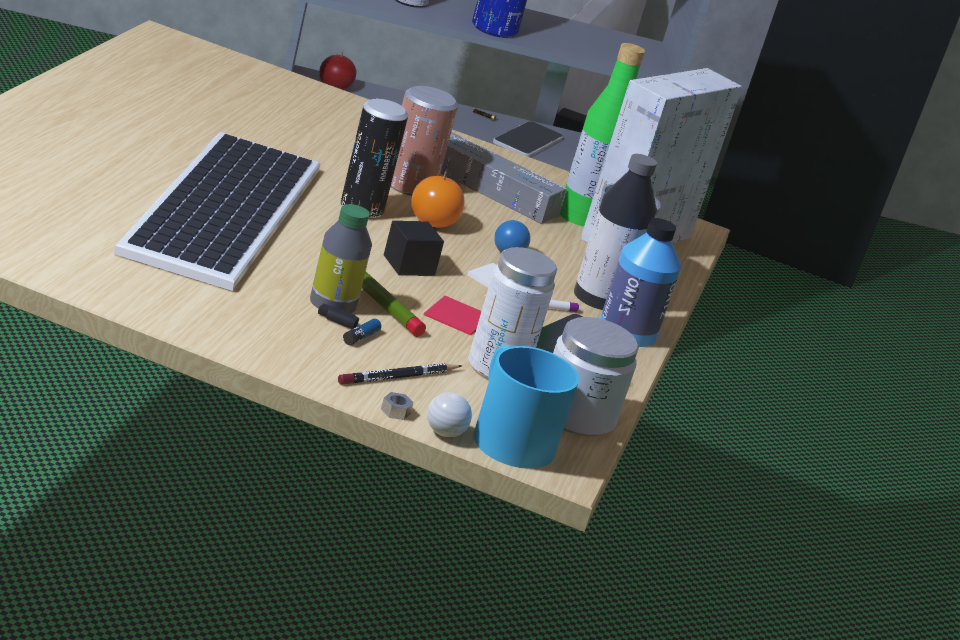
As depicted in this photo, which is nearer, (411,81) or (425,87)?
(425,87)

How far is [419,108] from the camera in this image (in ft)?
6.82

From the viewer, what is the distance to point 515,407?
5.314 ft

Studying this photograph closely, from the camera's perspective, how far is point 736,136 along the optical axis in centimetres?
392.0

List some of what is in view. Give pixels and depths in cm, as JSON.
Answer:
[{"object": "ball", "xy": [449, 414], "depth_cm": 163.6}]

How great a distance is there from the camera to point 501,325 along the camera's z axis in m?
1.75

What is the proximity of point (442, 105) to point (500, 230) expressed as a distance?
0.573ft

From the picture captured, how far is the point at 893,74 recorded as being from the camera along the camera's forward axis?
12.345 ft

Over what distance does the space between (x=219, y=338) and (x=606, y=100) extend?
643mm

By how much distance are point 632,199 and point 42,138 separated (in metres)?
0.69

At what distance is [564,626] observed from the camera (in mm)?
2591

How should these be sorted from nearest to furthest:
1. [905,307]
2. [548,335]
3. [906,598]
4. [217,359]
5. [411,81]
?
1. [217,359]
2. [548,335]
3. [906,598]
4. [905,307]
5. [411,81]

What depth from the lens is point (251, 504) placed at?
8.729 ft

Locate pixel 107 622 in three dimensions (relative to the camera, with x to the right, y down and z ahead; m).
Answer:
(-0.502, 0.408, 2.342)

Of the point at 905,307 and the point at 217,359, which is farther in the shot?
the point at 905,307

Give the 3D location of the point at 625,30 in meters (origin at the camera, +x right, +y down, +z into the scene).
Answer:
(0.333, -0.662, 3.972)

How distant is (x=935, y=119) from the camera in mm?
4315

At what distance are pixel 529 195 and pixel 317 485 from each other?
795 mm
